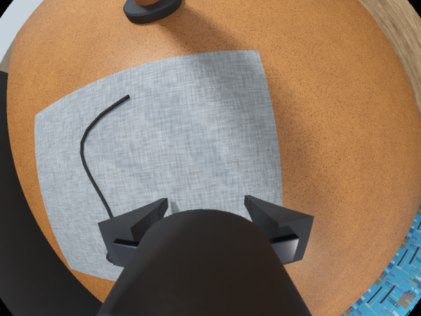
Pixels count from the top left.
What distance is the surface at (x=222, y=184) from the camera at?
=> 6.6 inches
Estimate the camera's range to the surface at (x=224, y=149).
=> 6.5 inches
Work out how far the surface at (x=301, y=20) is from the camera's viewpoint.
=> 6.2 inches
In this picture, how far from the camera is the surface at (x=183, y=185)?
=> 6.5 inches
Depth estimate for the surface at (x=138, y=80), please.
=> 6.2 inches
